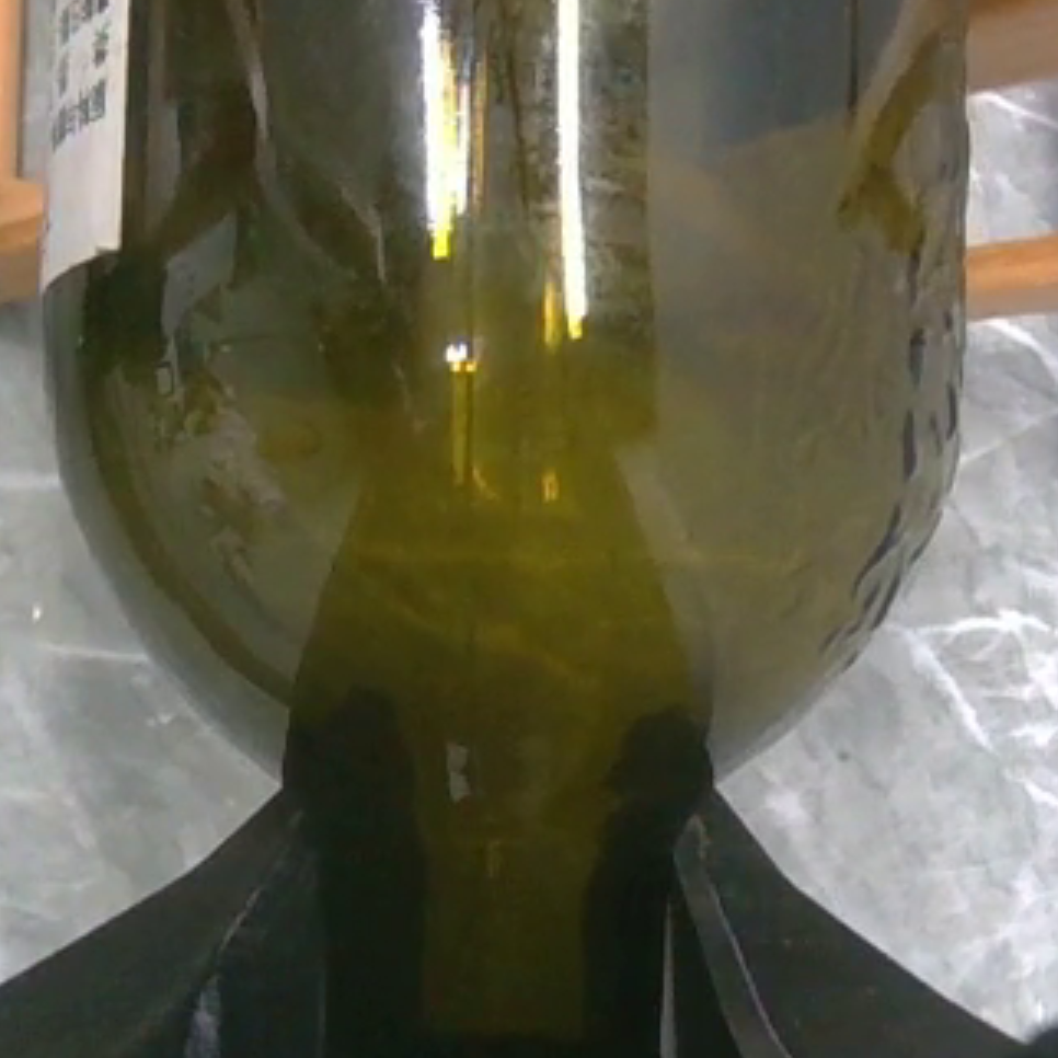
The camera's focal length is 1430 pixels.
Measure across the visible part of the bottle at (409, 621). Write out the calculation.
True size ≈ 5.8 cm
Endpoints: (136, 621), (878, 621)
Apparent size = 878 - 136 = 742 px
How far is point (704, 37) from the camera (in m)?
0.092
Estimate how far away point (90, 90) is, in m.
0.096
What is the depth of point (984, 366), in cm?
30.7
